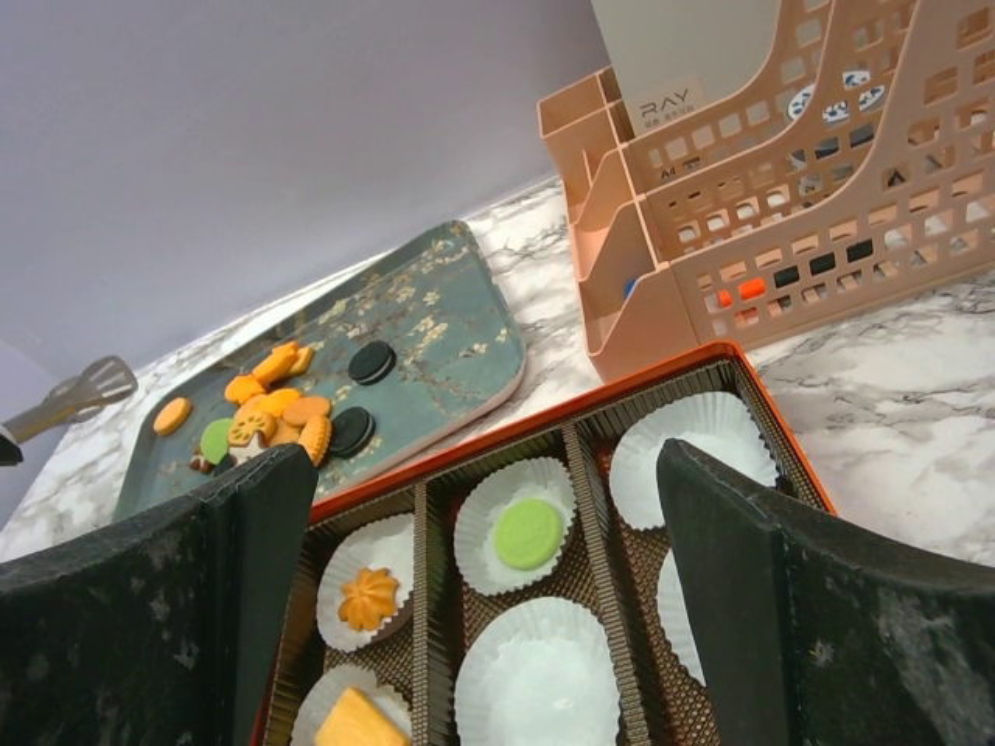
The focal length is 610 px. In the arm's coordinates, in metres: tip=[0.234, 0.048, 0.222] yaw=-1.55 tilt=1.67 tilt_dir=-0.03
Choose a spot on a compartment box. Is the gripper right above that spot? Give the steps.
Compartment box: at (747, 373)
Where the gripper would land: (696, 711)
Error right in the picture ≈ 0.074 m
Error up in the picture ≈ 0.141 m
Picture right, in the arm's axes = (cos(yaw), sin(yaw)) = (cos(-1.55), sin(-1.55)) = (0.021, -1.000)
Picture up, in the arm's axes = (-sin(yaw), cos(yaw)) = (1.000, 0.021)
Move = error right × picture right + error up × picture up = 0.074 × (0.021, -1.000) + 0.141 × (1.000, 0.021) = (0.143, -0.071) m
Goal = tip + move = (0.234, 0.048) + (0.143, -0.071) = (0.377, -0.023) m
Distance to move = √(0.143² + (-0.071)²) = 0.160 m
Lined up (within 0.02 m)? 0.160 ≥ 0.02, so no
